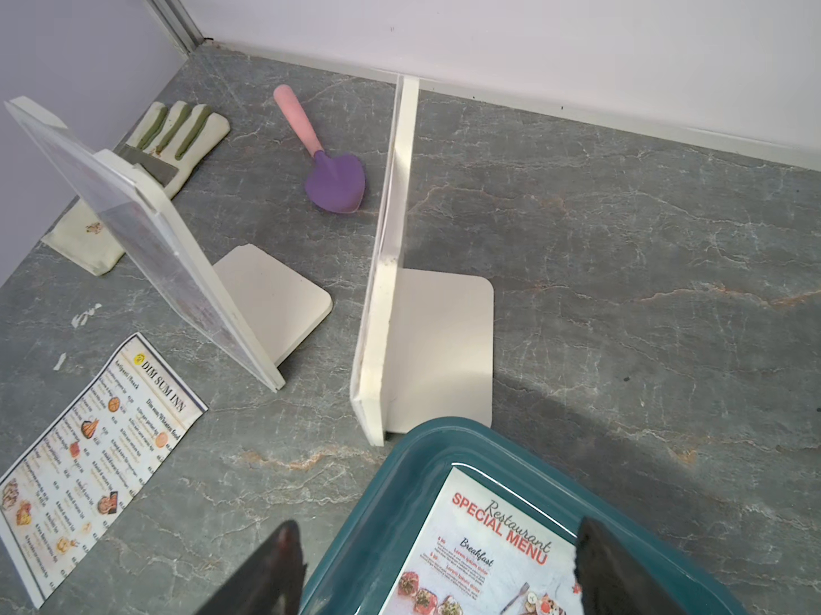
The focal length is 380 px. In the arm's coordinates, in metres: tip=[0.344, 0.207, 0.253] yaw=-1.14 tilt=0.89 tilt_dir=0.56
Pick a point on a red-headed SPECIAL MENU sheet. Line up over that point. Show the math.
Red-headed SPECIAL MENU sheet: pixel (480, 613)
Going straight down, the gripper lands at: (481, 522)
Offset right in the picture ≈ -0.002 m
Offset up in the picture ≈ -0.057 m
Picture right, in the arm's axes = (cos(yaw), sin(yaw)) = (cos(-1.14), sin(-1.14)) = (0.418, -0.909)
Picture up, in the arm's axes = (-sin(yaw), cos(yaw)) = (0.909, 0.418)
Move = offset right × picture right + offset up × picture up = -0.002 × (0.418, -0.909) + (-0.057) × (0.909, 0.418) = (-0.053, -0.022) m
Target = tip + move = (0.344, 0.207) + (-0.053, -0.022) = (0.291, 0.185) m
Distance to move = √((-0.053)² + (-0.022)²) = 0.057 m
Lined up to begin with (within 0.02 m)? 0.057 ≥ 0.02, so no
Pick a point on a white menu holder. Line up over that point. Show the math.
White menu holder: pixel (424, 354)
Going straight down, the gripper lands at: (481, 522)
Offset right in the picture ≈ -0.050 m
Offset up in the picture ≈ 0.136 m
Picture right, in the arm's axes = (cos(yaw), sin(yaw)) = (cos(-1.14), sin(-1.14)) = (0.418, -0.909)
Picture up, in the arm's axes = (-sin(yaw), cos(yaw)) = (0.909, 0.418)
Move = offset right × picture right + offset up × picture up = -0.050 × (0.418, -0.909) + 0.136 × (0.909, 0.418) = (0.103, 0.102) m
Target = tip + move = (0.344, 0.207) + (0.103, 0.102) = (0.447, 0.309) m
Distance to move = √(0.103² + 0.102²) = 0.145 m
Lined up to begin with (within 0.02 m)? 0.145 ≥ 0.02, so no
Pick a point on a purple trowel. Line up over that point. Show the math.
Purple trowel: pixel (333, 182)
Going straight down, the gripper lands at: (481, 522)
Offset right in the picture ≈ -0.162 m
Offset up in the picture ≈ 0.339 m
Picture right, in the arm's axes = (cos(yaw), sin(yaw)) = (cos(-1.14), sin(-1.14)) = (0.418, -0.909)
Picture up, in the arm's axes = (-sin(yaw), cos(yaw)) = (0.909, 0.418)
Move = offset right × picture right + offset up × picture up = -0.162 × (0.418, -0.909) + 0.339 × (0.909, 0.418) = (0.240, 0.289) m
Target = tip + move = (0.344, 0.207) + (0.240, 0.289) = (0.584, 0.496) m
Distance to move = √(0.240² + 0.289²) = 0.376 m
Lined up to begin with (within 0.02 m)? 0.376 ≥ 0.02, so no
